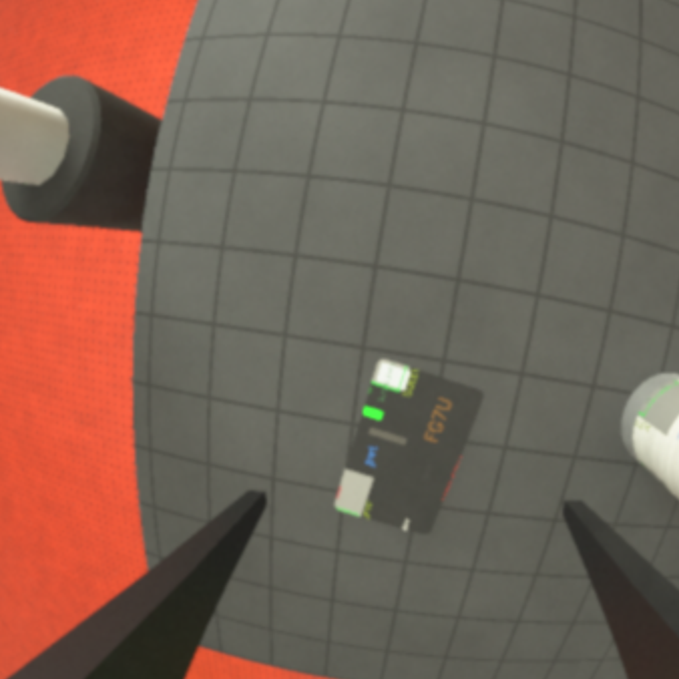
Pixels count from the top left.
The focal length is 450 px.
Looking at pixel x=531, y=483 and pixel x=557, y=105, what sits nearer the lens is pixel x=557, y=105.
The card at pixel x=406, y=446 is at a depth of 21.8 cm.
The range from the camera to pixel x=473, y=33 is 18.4 cm.
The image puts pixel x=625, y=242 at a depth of 18.5 cm.
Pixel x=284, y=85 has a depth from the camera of 20.4 cm.
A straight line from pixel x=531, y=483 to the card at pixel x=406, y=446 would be 6.9 cm long.
